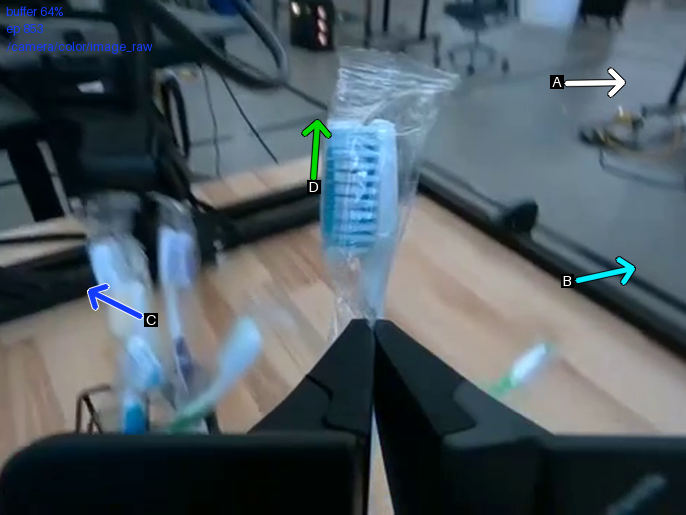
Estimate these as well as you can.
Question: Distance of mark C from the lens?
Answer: 0.48 m

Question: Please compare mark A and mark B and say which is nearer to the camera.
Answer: Mark B

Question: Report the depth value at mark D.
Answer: 3.24 m

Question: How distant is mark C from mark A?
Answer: 4.64 m

